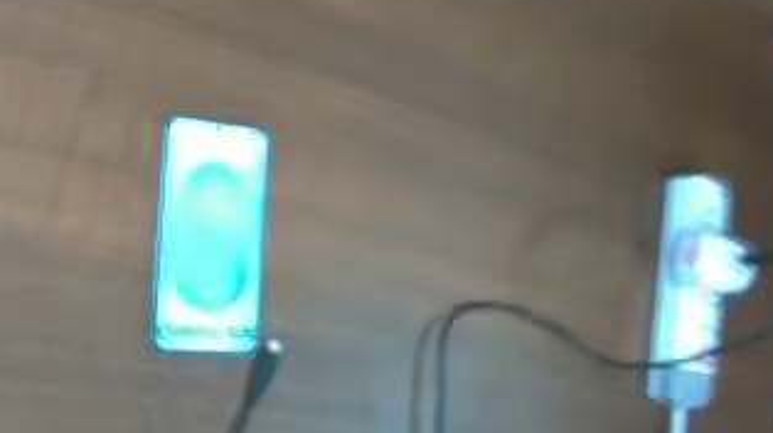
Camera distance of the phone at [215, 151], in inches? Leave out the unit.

20.2

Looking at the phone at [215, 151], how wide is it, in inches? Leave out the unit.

2.7

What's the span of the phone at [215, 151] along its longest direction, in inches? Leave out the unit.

5.7

